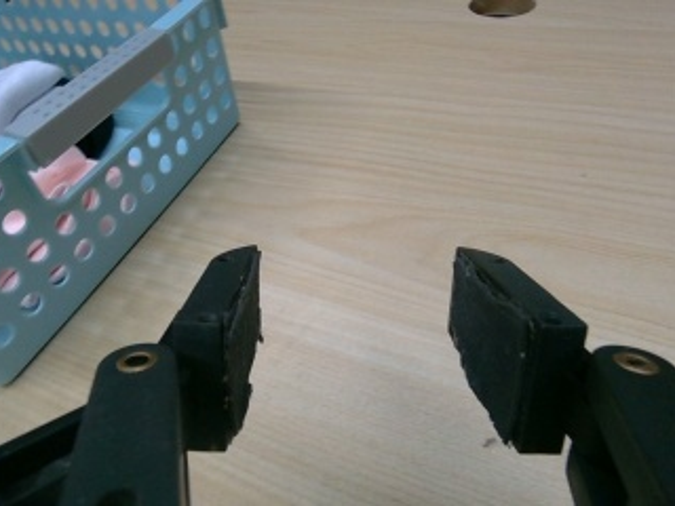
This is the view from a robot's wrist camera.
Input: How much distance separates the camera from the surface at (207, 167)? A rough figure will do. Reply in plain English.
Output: The depth of the surface at (207, 167) is 26 centimetres.
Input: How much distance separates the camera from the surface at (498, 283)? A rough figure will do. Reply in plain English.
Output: The depth of the surface at (498, 283) is 8 centimetres.
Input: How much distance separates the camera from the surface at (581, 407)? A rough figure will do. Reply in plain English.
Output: The depth of the surface at (581, 407) is 7 centimetres.
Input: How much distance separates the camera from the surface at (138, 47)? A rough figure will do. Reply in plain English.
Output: The depth of the surface at (138, 47) is 18 centimetres.
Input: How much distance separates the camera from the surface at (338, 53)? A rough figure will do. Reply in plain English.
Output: The depth of the surface at (338, 53) is 34 centimetres.
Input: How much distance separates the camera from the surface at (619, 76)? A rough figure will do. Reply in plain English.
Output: The depth of the surface at (619, 76) is 28 centimetres.
